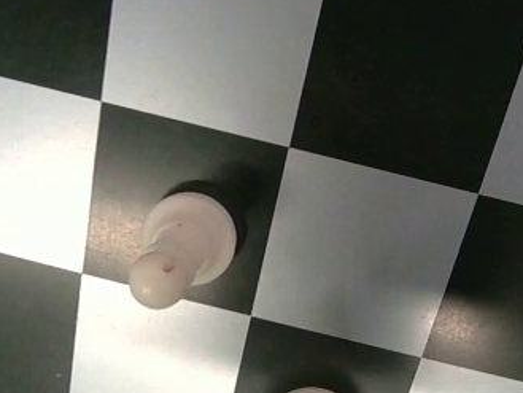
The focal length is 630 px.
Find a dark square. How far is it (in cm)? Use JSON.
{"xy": [422, 42], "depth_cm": 9.4}
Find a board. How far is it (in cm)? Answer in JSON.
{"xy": [493, 97], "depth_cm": 9.6}
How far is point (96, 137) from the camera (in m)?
0.104
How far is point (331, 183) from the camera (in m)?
0.103
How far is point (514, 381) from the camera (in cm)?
11.2
